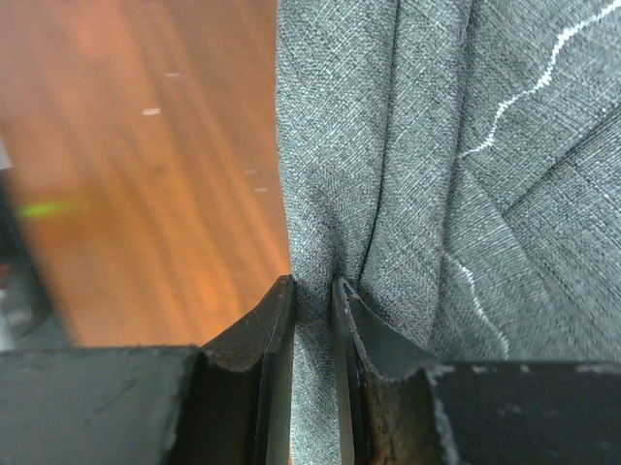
[request] In the actual world, the cloth at (313,291) is how far from the napkin at (437,145)?
[reply] Around 2.6 inches
[request] Of the cloth at (313,291) and the napkin at (437,145), which lies nearer to the camera?
[reply] The napkin
[request] Please compare the spot at pixel (112,174) and the spot at pixel (316,304) and say which is nearer to the camera.
[reply] The spot at pixel (316,304)
[request] How far back from the lens is the spot at pixel (416,364)?
[reply] Around 2.8 inches
[request] How far does the spot at pixel (212,32) lie from the point of view of this shot?
[reply] Around 6.8 inches
[request] Give me the range from the camera to the spot at pixel (253,229).
[reply] Around 7.0 inches
[request] Tell me the distance from the viewpoint to the spot at pixel (408,29).
[reply] Around 4.4 inches
